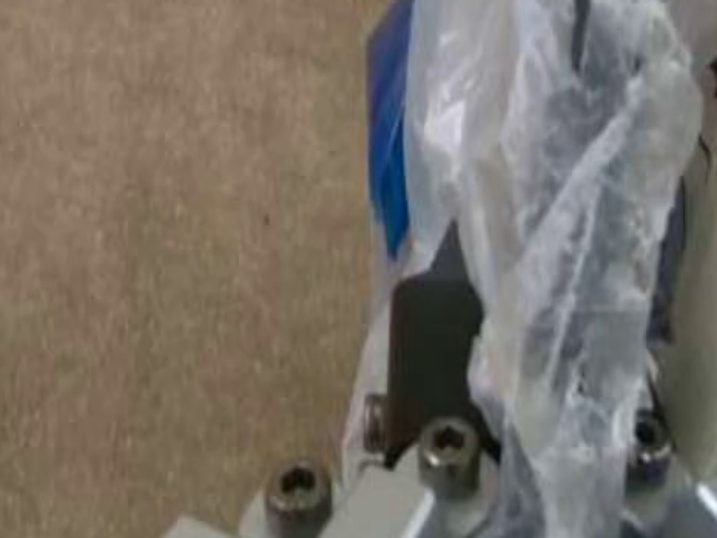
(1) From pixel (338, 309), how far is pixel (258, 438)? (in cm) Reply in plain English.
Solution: Somewhere around 9.0 centimetres.
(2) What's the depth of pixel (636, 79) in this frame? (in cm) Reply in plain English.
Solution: Roughly 9.3 centimetres from the viewpoint.
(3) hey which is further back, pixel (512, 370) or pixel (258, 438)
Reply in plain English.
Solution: I'd go with pixel (258, 438).
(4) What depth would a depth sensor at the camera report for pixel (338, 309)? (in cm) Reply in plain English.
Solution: 52.0 centimetres from the camera.
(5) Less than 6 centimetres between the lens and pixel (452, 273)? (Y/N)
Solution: N
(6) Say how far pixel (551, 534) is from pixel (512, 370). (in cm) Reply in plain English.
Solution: ~1.6 centimetres
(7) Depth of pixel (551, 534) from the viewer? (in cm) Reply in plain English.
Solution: It's about 9.3 centimetres away.
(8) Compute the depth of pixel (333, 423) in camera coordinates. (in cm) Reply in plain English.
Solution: It's roughly 48.5 centimetres from the lens.
